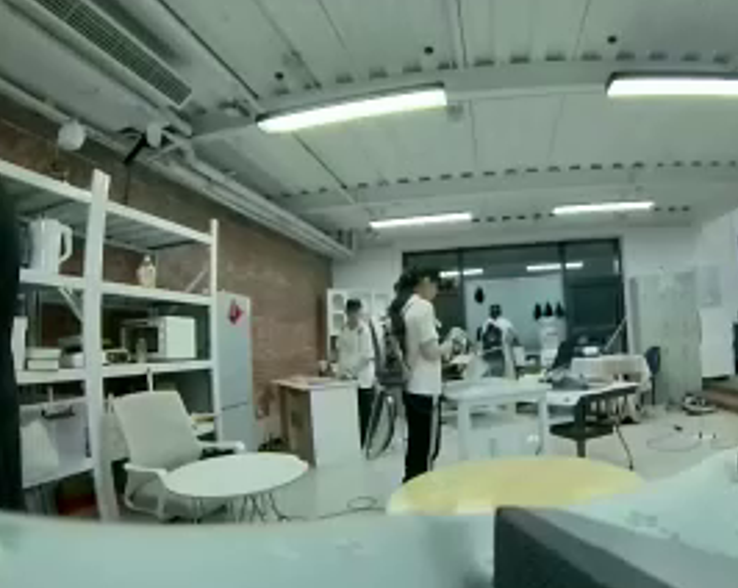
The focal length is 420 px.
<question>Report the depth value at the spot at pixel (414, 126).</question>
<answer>3.48 m</answer>
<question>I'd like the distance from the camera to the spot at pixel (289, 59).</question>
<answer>2.59 m</answer>
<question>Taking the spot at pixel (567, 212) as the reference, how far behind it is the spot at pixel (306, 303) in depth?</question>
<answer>1.34 m</answer>
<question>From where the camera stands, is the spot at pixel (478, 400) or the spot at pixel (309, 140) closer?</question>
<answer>The spot at pixel (478, 400)</answer>
